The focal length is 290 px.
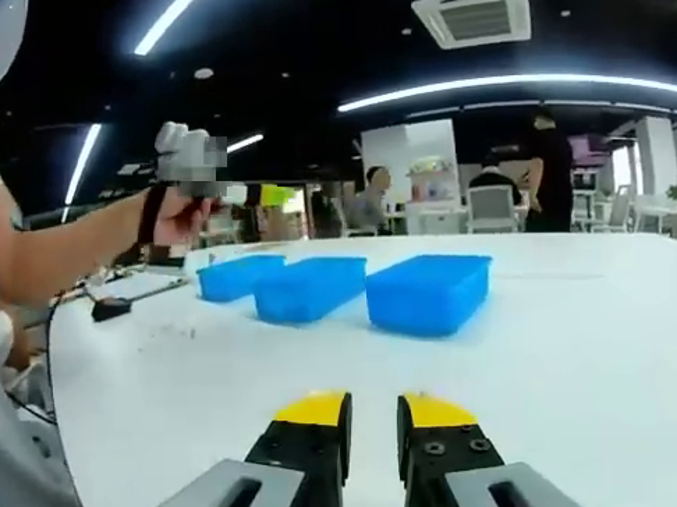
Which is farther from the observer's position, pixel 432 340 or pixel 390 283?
pixel 390 283

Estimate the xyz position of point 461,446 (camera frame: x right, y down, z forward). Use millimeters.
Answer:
(34, 57, 67)

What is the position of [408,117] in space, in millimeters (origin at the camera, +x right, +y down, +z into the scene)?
(1099, -2229, 4343)

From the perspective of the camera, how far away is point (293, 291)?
0.37 metres

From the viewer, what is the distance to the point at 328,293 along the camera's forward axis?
39.8 centimetres

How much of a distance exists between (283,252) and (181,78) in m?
3.00

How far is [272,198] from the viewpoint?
1.221ft

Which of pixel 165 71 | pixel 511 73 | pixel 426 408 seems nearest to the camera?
pixel 426 408

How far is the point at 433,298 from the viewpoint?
279mm

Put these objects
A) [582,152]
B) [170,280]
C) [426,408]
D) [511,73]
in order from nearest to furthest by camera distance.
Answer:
[426,408] → [170,280] → [582,152] → [511,73]

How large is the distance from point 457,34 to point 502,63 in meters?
1.05

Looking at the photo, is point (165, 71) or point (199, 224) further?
point (165, 71)

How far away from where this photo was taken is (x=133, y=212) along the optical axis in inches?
11.33

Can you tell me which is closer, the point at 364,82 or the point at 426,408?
the point at 426,408

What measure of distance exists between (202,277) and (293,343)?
0.32 metres

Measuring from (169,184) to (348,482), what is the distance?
0.35 metres

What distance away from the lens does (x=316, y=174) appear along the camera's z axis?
456.7 centimetres

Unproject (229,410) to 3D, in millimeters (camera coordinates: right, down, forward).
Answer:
(-89, 122, 197)

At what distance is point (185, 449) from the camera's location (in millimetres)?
148

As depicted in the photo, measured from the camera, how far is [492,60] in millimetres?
2484

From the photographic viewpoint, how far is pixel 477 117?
13.690ft

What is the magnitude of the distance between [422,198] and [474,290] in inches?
153.31

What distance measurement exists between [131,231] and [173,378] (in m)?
0.18
